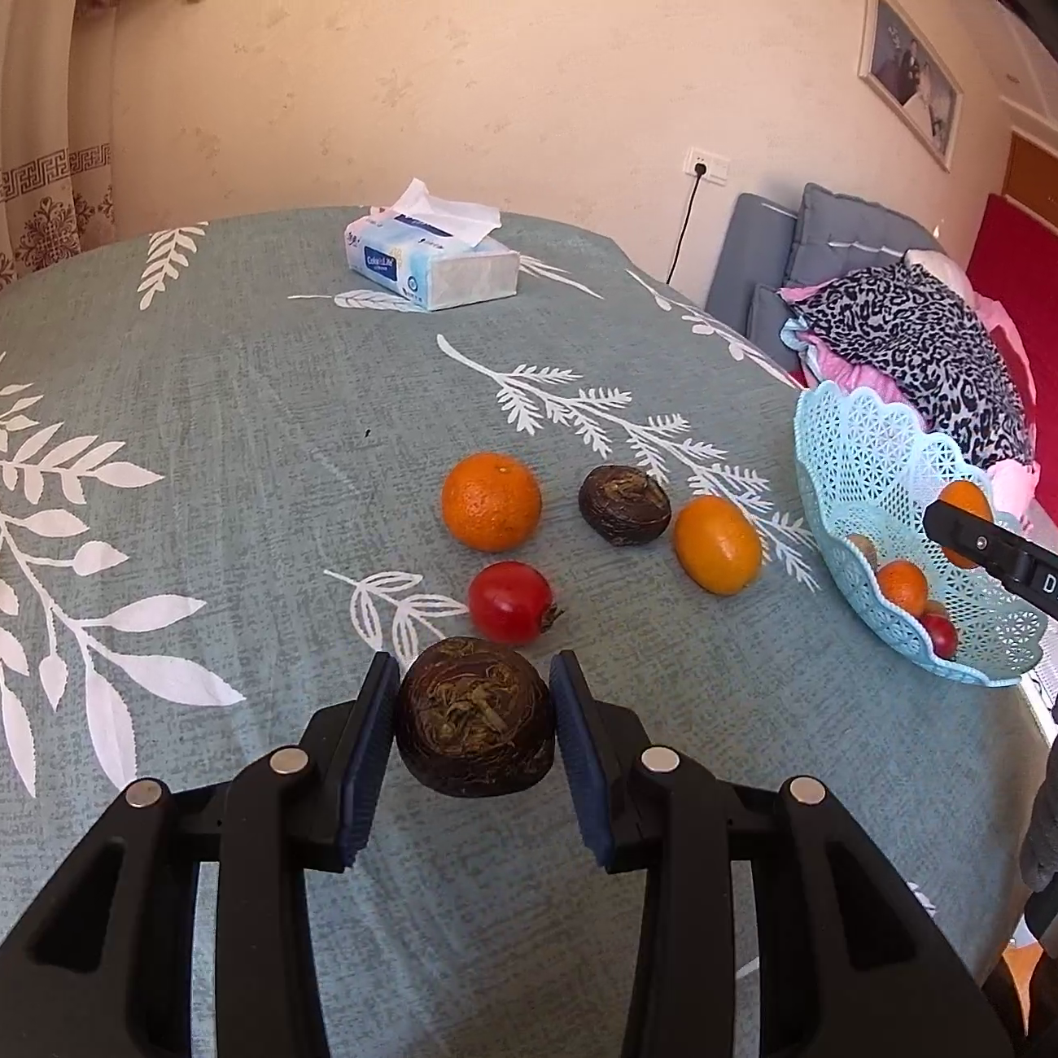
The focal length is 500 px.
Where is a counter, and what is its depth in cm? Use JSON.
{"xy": [194, 455], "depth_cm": 21.4}
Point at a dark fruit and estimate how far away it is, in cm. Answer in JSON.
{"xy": [474, 716], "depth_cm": 10.3}
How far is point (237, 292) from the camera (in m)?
0.329
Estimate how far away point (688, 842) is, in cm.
5.5
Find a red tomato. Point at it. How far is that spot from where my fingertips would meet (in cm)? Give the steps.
Where the fingertips would meet: pixel (473, 669), depth ≈ 13.1 cm
Red tomato: pixel (509, 601), depth ≈ 16.2 cm
Forward = object depth − fingertip depth = 16.2 − 13.1 = 3.1 cm
Right of the fingertips ≈ 1.2 cm
Down from the fingertips ≈ -1.4 cm
Distance = √(forward² + right² + down²) = √(3.1² + 1.2² + (-1.4)²) = 3.6 cm
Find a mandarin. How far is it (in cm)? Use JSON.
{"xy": [491, 501], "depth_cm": 18.3}
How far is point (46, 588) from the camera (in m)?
0.151
